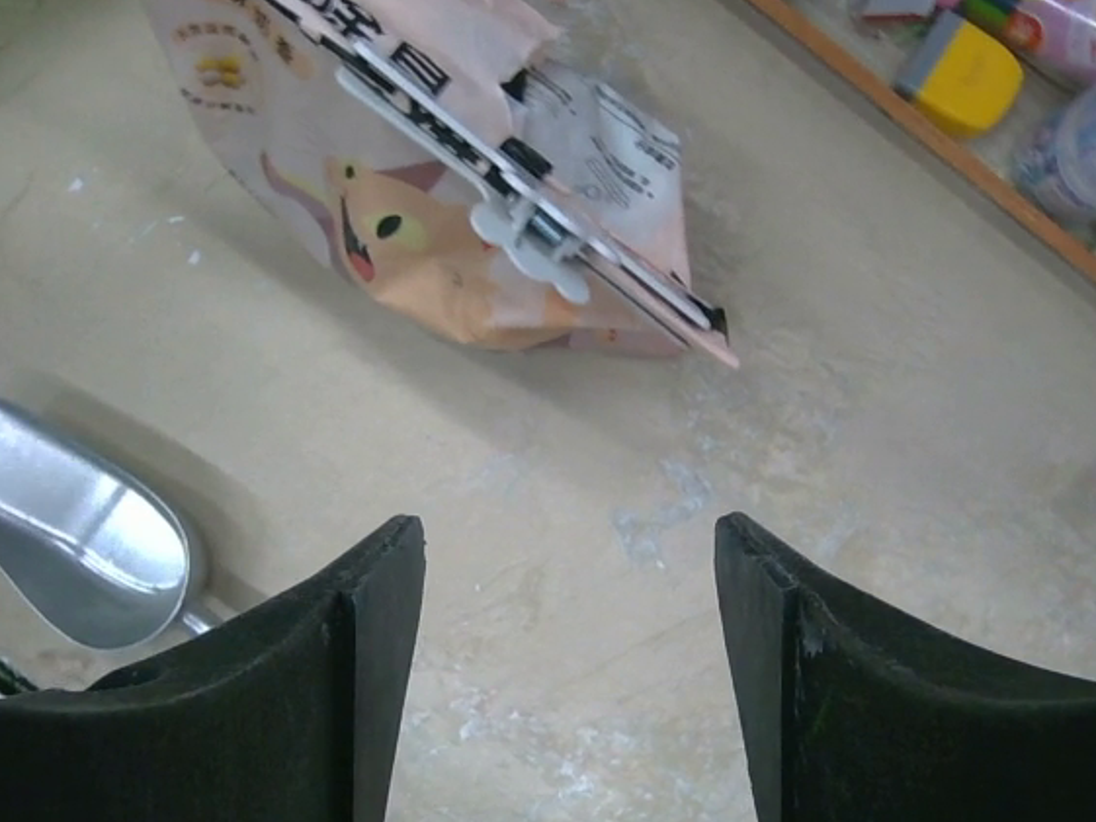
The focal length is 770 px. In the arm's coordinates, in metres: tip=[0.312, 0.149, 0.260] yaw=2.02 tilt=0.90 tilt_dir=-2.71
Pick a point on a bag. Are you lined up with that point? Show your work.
Bag: at (258, 40)
Going straight down, the gripper lands at: (565, 481)
Offset right in the image ≈ -0.101 m
Offset up in the image ≈ 0.153 m
Image right, in the arm's axes = (cos(yaw), sin(yaw)) = (cos(2.02), sin(2.02)) = (-0.434, 0.901)
Image up, in the arm's axes = (-sin(yaw), cos(yaw)) = (-0.901, -0.434)
Move = offset right × image right + offset up × image up = -0.101 × (-0.434, 0.901) + 0.153 × (-0.901, -0.434) = (-0.094, -0.157) m
Target = tip + move = (0.312, 0.149) + (-0.094, -0.157) = (0.218, -0.008) m
Length of the move = √((-0.094)² + (-0.157)²) = 0.183 m
Lined up (within 0.02 m)? 0.183 ≥ 0.02, so no
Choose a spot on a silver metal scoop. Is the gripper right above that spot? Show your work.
Silver metal scoop: at (98, 553)
Going straight down, the gripper lands at: (565, 481)
Offset right in the image ≈ -0.241 m
Offset up in the image ≈ -0.036 m
Image right, in the arm's axes = (cos(yaw), sin(yaw)) = (cos(2.02), sin(2.02)) = (-0.434, 0.901)
Image up, in the arm's axes = (-sin(yaw), cos(yaw)) = (-0.901, -0.434)
Move = offset right × image right + offset up × image up = -0.241 × (-0.434, 0.901) + (-0.036) × (-0.901, -0.434) = (0.137, -0.202) m
Target = tip + move = (0.312, 0.149) + (0.137, -0.202) = (0.449, -0.053) m
Length of the move = √(0.137² + (-0.202)²) = 0.244 m
Lined up (within 0.02 m)? 0.244 ≥ 0.02, so no
